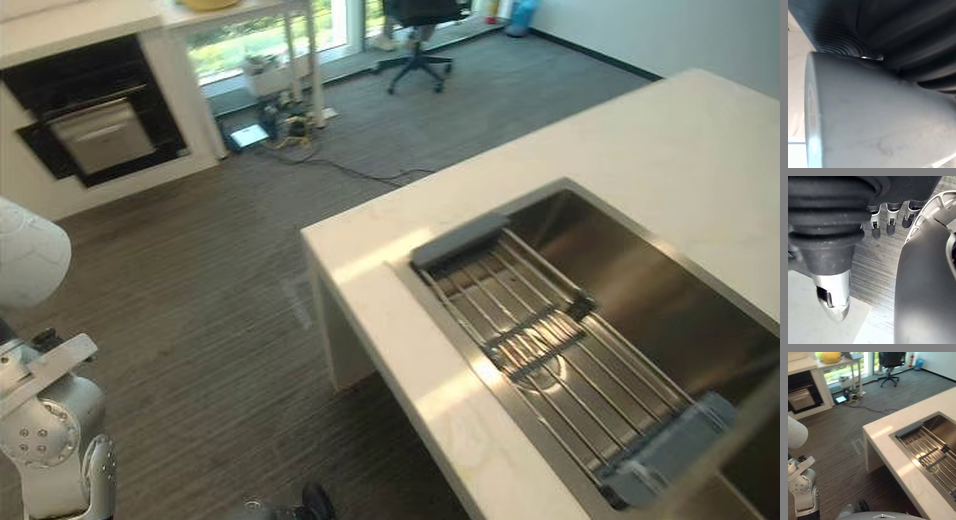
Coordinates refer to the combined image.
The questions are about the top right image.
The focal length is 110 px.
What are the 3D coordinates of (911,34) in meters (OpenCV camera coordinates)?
(0.019, -0.025, 0.055)

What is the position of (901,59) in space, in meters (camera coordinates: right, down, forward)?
(0.017, -0.014, 0.064)

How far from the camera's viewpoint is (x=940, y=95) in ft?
0.27

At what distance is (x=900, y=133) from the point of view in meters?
0.06

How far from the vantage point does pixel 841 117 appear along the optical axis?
51mm

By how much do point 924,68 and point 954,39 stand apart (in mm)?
18

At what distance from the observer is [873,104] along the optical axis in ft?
0.20

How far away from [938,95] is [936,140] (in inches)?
1.21

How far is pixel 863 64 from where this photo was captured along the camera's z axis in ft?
0.22

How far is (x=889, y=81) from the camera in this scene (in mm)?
69

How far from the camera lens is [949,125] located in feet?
0.26

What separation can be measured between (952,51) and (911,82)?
27 mm

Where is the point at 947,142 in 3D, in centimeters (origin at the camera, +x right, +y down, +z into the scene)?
(5.2, 4.1, 7.6)

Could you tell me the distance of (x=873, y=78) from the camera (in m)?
0.07

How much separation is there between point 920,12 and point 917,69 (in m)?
0.03

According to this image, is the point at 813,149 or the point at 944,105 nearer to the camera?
the point at 813,149

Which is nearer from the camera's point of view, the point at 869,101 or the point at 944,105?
the point at 869,101

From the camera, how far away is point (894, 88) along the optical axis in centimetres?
6.9

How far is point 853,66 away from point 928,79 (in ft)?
0.15
